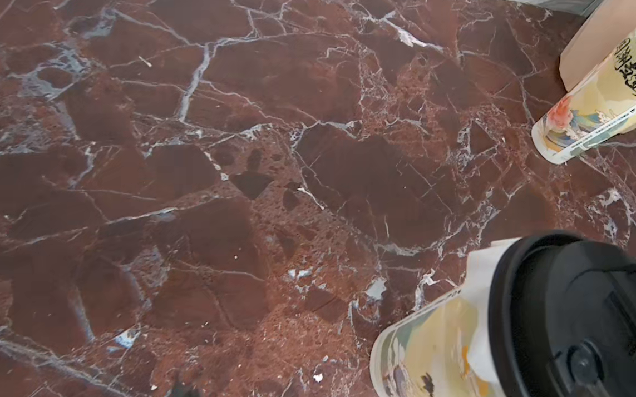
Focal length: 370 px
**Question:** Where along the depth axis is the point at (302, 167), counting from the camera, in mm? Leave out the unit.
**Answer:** 338

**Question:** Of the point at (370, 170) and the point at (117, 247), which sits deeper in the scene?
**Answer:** point at (370, 170)

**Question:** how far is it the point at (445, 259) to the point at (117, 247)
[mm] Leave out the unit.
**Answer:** 260

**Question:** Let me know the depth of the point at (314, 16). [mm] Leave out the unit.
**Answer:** 415

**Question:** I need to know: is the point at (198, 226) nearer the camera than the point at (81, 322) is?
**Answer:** No

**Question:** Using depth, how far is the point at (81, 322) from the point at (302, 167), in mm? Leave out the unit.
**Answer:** 180

